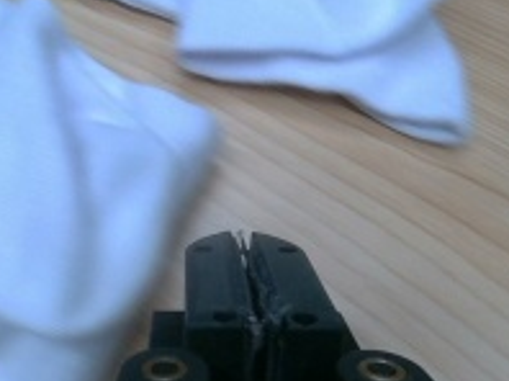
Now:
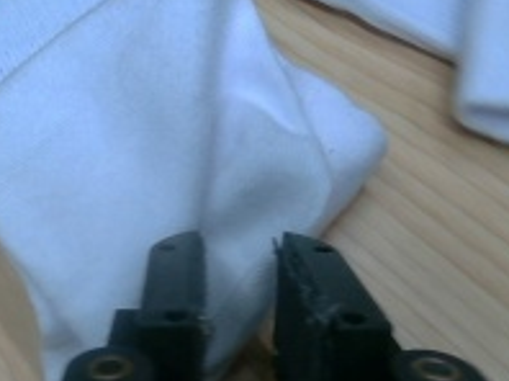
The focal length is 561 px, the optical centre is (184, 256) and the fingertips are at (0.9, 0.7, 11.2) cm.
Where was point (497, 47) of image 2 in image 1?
[202, 6]
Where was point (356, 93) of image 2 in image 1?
[109, 56]
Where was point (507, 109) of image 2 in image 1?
[214, 52]
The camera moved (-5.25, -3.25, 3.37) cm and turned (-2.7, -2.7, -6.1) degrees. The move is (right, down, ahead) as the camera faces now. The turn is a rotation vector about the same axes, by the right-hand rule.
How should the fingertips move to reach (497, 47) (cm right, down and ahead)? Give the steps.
In image 1: (202, 6)
Lens distortion: small
Without the rotation = (202, 6) rotated by (2.7, 2.7, 6.1) degrees = (258, -22)
Parallax in x = 258 − 497 = -239 px
Pixels from centre = 258 − 184 = 74 px
Depth = (focal length × move right − pixels from centre × move ahead) ÷ parallax = (561 × (-5.25) − 74 × 3.37) ÷ (-239) = (-2945.25 − 249.38) ÷ (-239) = -3194.63 ÷ (-239) = 13.4 cm
Right of the camera = (x − centre x) × depth ÷ focal length = (497 − 184) × 13.4 ÷ 561 = 7.5 cm
Down from the camera = (y − centre y) × depth ÷ focal length = (47 − 256) × 13.4 ÷ 561 = -5.0 cm
Offset = (right, down, depth) − fingertips = (7.5, -5.0, 13.4) − (0.9, 0.7, 11.2) = (6.6, -5.7, 2.2) cm
If I closed now, would that point be between the fingertips? no
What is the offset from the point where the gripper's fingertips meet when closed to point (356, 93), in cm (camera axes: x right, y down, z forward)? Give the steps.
In image 1: (109, 56)
Lens distortion: small
Without the rotation = (109, 56) rotated by (2.7, 2.7, 6.1) degrees = (158, 21)
Parallax in x = 158 − 356 = -198 px
Pixels from centre = 158 − 184 = -26 px
Depth = (focal length × move right − pixels from centre × move ahead) ÷ parallax = (561 × (-5.25) − (-26) × 3.37) ÷ (-198) = (-2945.25 − (-87.62)) ÷ (-198) = -2857.63 ÷ (-198) = 14.4 cm
Right of the camera = (x − centre x) × depth ÷ focal length = (356 − 184) × 14.4 ÷ 561 = 4.4 cm
Down from the camera = (y − centre y) × depth ÷ focal length = (93 − 256) × 14.4 ÷ 561 = -4.2 cm
Offset = (right, down, depth) − fingertips = (4.4, -4.2, 14.4) − (0.9, 0.7, 11.2) = (3.5, -4.9, 3.2) cm
If I closed now, would that point be between the fingertips? no
